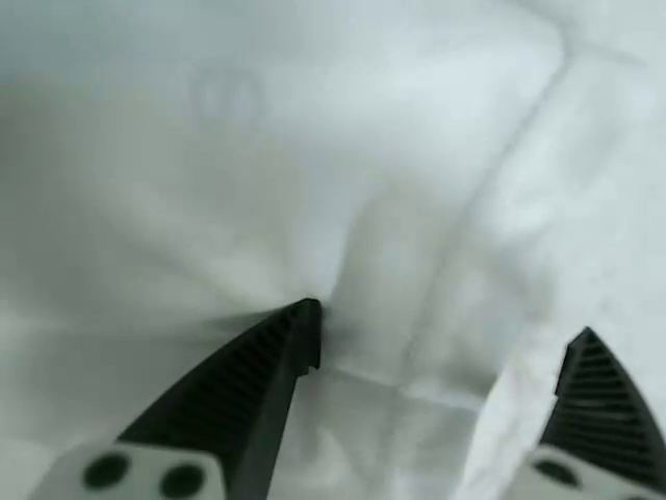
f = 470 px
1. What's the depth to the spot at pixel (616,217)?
0.110 m
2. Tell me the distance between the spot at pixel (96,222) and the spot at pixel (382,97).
0.075 m
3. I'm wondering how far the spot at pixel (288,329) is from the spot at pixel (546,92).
0.079 m
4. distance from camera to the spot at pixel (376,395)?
0.130 m
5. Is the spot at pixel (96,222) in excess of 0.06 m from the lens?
yes
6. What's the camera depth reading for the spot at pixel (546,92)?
0.102 m
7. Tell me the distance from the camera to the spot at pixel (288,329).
0.114 m
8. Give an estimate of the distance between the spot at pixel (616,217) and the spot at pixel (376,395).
0.076 m
